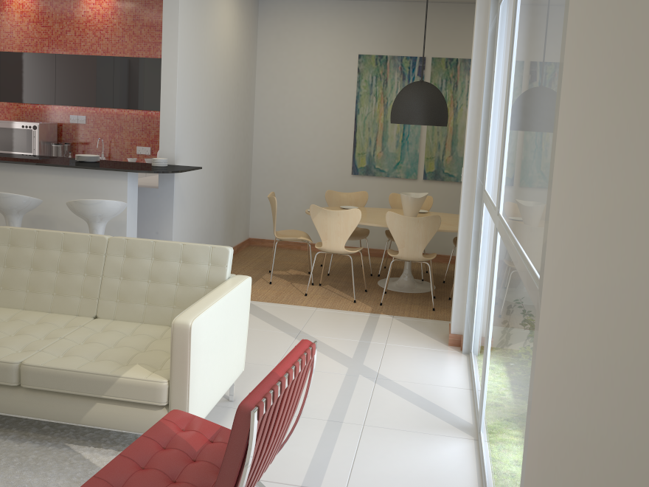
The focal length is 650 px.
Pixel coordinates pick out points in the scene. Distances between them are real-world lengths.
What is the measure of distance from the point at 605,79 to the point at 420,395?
3.45 meters

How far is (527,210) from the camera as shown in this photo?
7.77 feet

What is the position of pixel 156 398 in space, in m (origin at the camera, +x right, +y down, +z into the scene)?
(-0.80, 0.73, 3.19)

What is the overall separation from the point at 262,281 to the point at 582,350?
5.88 meters

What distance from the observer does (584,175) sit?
116 cm

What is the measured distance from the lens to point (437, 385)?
442 centimetres

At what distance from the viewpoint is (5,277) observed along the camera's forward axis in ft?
13.5

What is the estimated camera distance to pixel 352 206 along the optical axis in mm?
7454

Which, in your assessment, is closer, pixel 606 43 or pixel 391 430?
pixel 606 43

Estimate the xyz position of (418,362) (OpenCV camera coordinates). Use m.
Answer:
(0.68, 0.86, 4.81)

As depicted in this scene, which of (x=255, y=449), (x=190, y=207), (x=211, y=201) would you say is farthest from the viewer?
(x=211, y=201)

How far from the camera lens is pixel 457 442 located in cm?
367

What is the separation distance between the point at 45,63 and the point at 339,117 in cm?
389

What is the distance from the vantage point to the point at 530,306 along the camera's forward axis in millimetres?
2151

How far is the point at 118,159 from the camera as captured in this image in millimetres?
8797

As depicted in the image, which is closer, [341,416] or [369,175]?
[341,416]

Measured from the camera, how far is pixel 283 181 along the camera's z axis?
843 centimetres

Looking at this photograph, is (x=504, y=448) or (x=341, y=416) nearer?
(x=504, y=448)

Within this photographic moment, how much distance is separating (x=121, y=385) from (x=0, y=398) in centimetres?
67

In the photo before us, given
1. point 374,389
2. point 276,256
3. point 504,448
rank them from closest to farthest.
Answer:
point 504,448, point 374,389, point 276,256

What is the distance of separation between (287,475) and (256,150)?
5710mm

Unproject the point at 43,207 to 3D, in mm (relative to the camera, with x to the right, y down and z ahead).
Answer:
(-2419, -311, 5661)

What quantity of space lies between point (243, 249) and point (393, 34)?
329 cm
